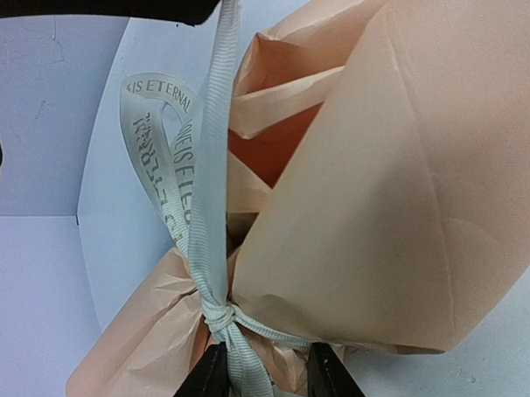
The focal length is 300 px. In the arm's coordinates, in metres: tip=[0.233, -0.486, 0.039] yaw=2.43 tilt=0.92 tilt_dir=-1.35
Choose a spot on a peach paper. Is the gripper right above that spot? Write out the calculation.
Peach paper: pixel (394, 175)
Where the gripper would land: (273, 355)
Error right in the picture ≈ 0.042 m
Error up in the picture ≈ 0.057 m
Picture right, in the arm's axes = (cos(yaw), sin(yaw)) = (cos(2.43), sin(2.43)) = (-0.757, 0.653)
Picture up, in the arm's axes = (-sin(yaw), cos(yaw)) = (-0.653, -0.757)
Move = error right * picture right + error up * picture up = 0.042 * (-0.757, 0.653) + 0.057 * (-0.653, -0.757) = (-0.069, -0.016) m
Goal = tip + move = (0.233, -0.486) + (-0.069, -0.016) = (0.164, -0.502) m
Length of the move = sqrt((-0.069)^2 + (-0.016)^2) = 0.071 m
Lined up (within 0.02 m)? 0.071 >= 0.02, so no
